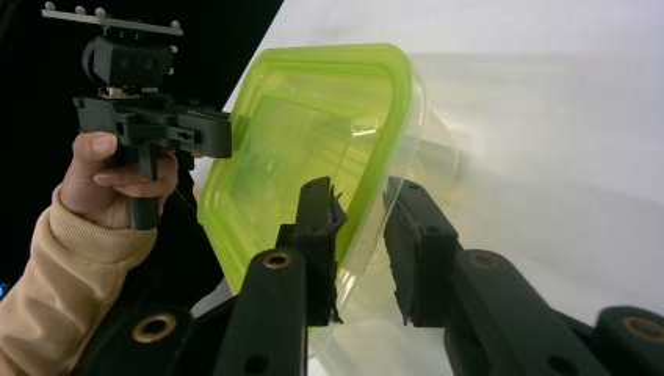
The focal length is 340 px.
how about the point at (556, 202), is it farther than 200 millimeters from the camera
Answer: No
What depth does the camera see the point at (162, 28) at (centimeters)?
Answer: 24.0 centimeters
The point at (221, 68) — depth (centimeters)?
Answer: 106.2 centimeters
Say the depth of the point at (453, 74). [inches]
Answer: 6.6 inches
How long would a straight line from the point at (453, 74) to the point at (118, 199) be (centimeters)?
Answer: 26.6 centimeters
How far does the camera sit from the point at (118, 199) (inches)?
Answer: 10.8 inches
